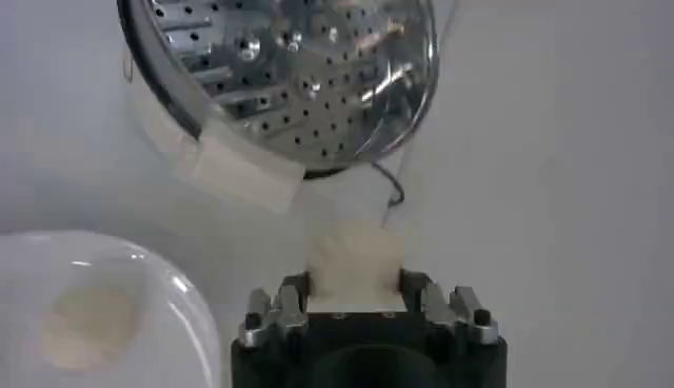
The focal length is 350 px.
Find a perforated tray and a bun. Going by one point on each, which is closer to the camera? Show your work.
Perforated tray: at (305, 63), depth ~ 35.4 cm
Bun: at (354, 262), depth ~ 20.0 cm
Comparison: 20.0 < 35.4
Answer: bun
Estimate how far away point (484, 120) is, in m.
0.703
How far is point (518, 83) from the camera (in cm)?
72.2
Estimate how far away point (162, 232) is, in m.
0.392
